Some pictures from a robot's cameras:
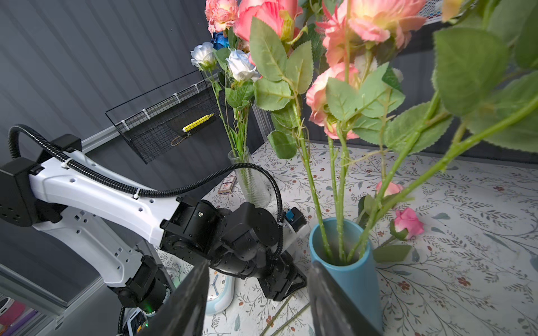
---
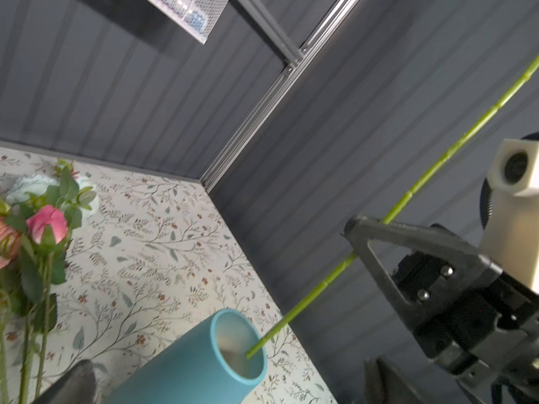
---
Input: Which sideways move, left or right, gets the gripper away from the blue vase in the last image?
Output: right
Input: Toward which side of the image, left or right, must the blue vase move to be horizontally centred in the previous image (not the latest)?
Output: left
